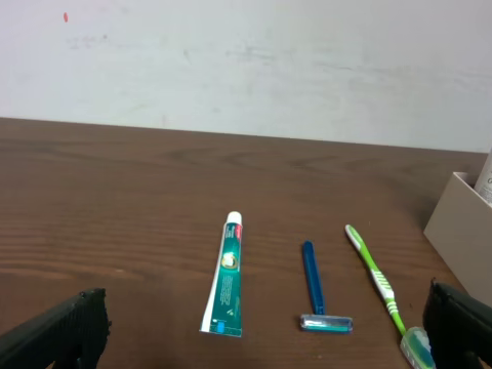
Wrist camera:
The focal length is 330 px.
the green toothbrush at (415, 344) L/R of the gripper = Right
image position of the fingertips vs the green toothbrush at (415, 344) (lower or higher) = Higher
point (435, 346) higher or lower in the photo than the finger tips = Lower
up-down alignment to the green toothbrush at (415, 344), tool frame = Down by 15.9 cm
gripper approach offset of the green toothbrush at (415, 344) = 11.1 cm
